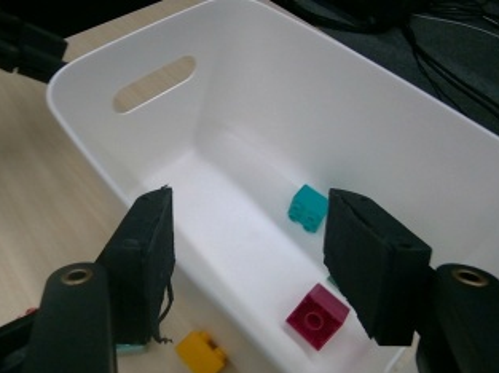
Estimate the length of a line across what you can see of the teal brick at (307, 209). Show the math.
Actual size ≈ 3.5 cm
Opposite edges: (299, 225), (317, 191)
Size in the image = √((317 − 299)² + (225 − 191)²) = 38 px
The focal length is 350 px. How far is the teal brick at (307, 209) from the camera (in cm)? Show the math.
Depth = focal length × actual size ÷ size in the image = 350 × 3.5 ÷ 38 = 32.2 cm
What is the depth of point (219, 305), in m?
0.141
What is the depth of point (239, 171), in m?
0.356
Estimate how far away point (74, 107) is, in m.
0.238
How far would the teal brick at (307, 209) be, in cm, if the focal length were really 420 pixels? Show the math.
Depth = focal length × actual size ÷ size in the image = 420 × 3.5 ÷ 38 = 38.7 cm
